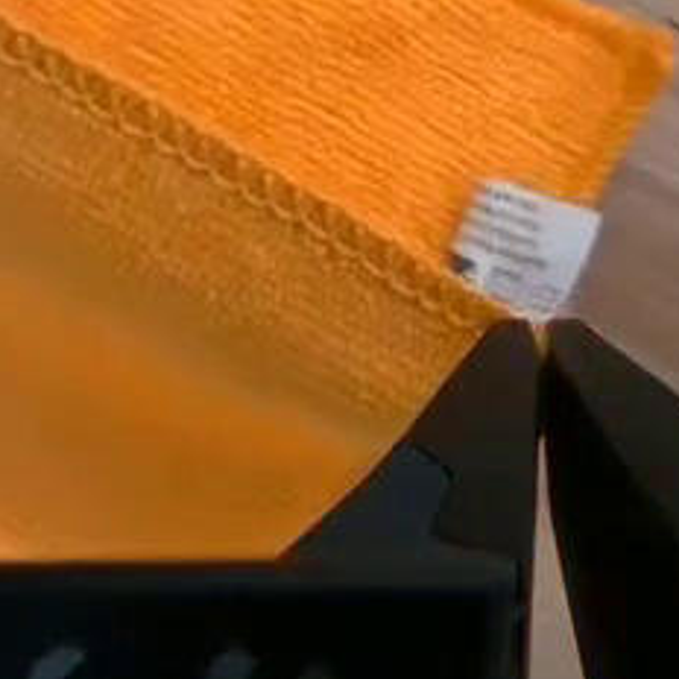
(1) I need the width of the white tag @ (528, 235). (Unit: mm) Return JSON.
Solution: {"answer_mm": 21}
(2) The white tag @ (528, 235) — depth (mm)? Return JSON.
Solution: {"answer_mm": 162}
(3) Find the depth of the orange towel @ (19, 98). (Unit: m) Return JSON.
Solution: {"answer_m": 0.159}
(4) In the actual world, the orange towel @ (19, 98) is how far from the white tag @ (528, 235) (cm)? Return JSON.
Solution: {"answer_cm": 8.9}
